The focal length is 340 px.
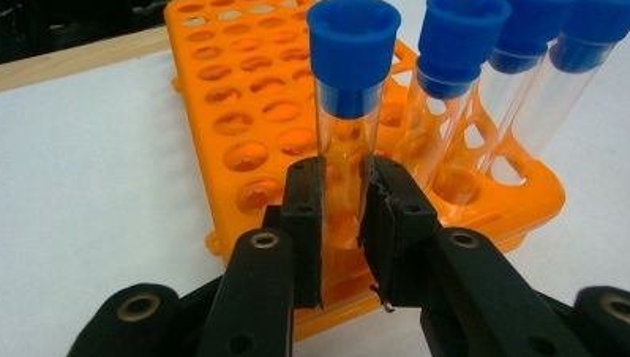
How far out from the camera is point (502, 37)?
83 millimetres

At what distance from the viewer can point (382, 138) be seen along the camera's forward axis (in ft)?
0.472

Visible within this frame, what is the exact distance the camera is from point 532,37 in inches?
3.14

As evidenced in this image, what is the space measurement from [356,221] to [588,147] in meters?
0.195

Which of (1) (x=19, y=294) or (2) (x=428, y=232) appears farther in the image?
(1) (x=19, y=294)

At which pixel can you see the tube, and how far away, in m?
(348,105), 0.058 m

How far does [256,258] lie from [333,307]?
0.037 meters

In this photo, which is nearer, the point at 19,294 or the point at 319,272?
the point at 319,272

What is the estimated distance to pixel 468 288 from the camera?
57 mm

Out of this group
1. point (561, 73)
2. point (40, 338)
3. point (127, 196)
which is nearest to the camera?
point (561, 73)

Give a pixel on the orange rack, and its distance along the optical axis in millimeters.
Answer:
(237,87), 170 millimeters

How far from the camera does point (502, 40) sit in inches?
3.29

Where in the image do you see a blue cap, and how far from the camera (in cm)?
[352, 40], 4.9 cm

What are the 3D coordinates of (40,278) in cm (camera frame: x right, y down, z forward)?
(-12.8, 4.7, 15.7)

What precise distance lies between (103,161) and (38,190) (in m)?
0.036

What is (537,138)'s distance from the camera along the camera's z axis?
0.387 ft

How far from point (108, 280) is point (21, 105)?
17.8 cm

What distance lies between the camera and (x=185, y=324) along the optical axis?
6.2 cm

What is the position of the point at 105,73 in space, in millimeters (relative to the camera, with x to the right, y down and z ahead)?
(-170, -85, 273)

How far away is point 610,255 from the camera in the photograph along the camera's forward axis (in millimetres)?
159
